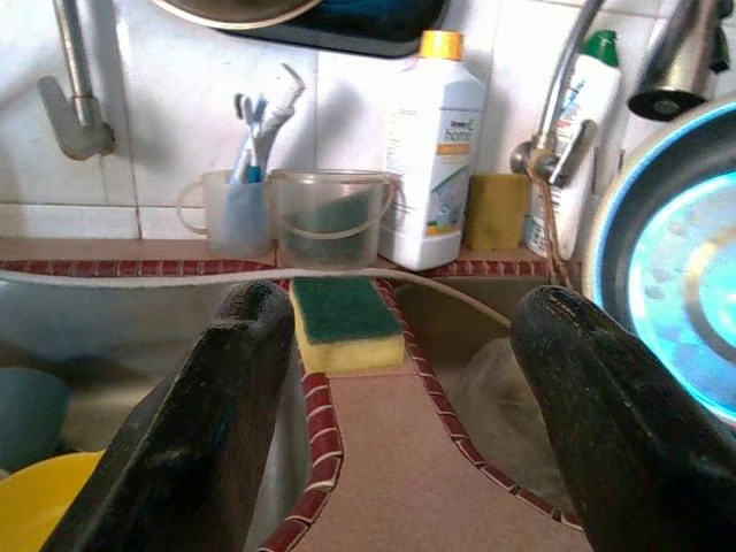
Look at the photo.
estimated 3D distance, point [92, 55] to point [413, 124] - 303 mm.
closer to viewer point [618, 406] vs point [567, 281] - Point [618, 406].
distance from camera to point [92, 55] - 426 mm.
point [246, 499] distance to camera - 73 mm.
